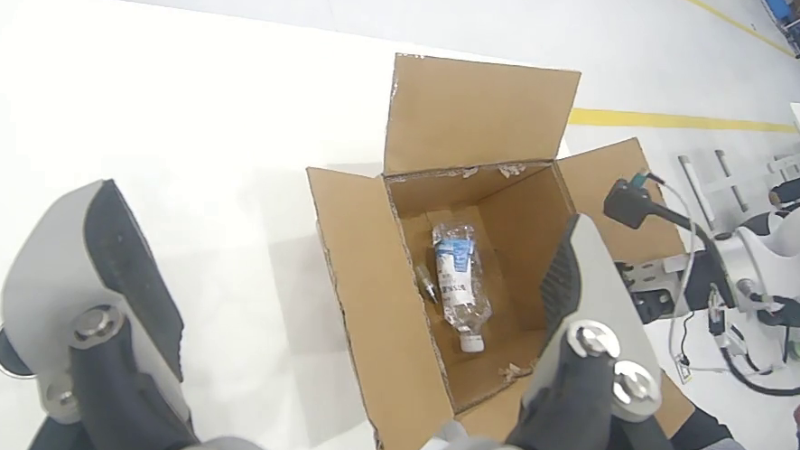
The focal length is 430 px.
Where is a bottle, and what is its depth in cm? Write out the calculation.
Position in the image: (458, 262)
Edges: (448, 224), (476, 351)
Apparent size = √((476 - 448)² + (351 - 224)²) = 130 px
True size ≈ 17.4 cm
Distance from the camera = focal length × true size / apparent size = 430 × 17.4 / 130 = 57.6 cm
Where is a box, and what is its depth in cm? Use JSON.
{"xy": [474, 133], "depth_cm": 48.5}
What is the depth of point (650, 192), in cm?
44.5
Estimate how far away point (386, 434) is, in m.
0.295
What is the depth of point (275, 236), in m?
0.533
